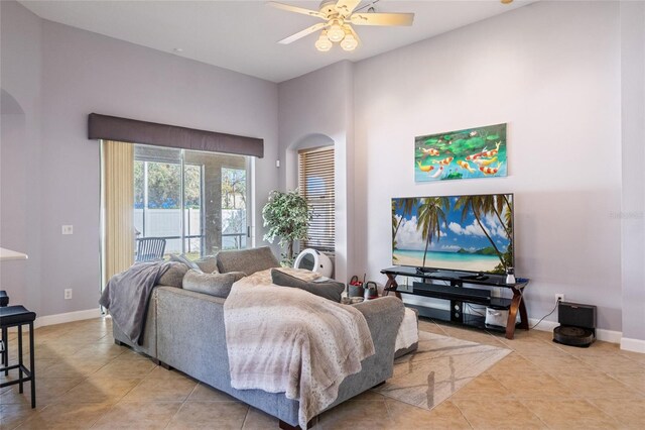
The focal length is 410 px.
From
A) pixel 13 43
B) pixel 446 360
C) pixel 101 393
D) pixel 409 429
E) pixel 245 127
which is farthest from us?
pixel 245 127

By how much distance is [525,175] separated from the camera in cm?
436

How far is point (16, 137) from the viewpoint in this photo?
4324 mm

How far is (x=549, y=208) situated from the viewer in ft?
13.8

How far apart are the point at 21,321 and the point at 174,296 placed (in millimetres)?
927

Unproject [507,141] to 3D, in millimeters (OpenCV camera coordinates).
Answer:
(2012, -795, 4480)

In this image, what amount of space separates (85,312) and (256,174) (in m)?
3.08

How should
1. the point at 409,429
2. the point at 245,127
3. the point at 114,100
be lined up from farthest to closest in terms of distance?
the point at 245,127
the point at 114,100
the point at 409,429

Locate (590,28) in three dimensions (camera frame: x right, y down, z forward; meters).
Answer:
(2.56, -1.78, 3.94)

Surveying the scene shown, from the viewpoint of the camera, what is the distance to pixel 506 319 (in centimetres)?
414

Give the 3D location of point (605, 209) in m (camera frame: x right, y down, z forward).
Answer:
(2.65, -0.05, 3.87)

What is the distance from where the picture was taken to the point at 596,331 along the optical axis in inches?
154

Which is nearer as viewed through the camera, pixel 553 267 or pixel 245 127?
pixel 553 267

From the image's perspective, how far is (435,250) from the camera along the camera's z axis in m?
4.67

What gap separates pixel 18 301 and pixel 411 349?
158 inches

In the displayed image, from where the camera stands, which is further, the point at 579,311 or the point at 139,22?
the point at 139,22

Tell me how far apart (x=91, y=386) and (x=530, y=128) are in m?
4.60

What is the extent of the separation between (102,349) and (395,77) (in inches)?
181

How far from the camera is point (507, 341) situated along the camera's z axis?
392 centimetres

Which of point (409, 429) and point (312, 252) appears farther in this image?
point (312, 252)

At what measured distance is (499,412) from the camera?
254 centimetres

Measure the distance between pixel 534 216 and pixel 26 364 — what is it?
487 cm

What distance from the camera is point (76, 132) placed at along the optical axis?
15.6 feet
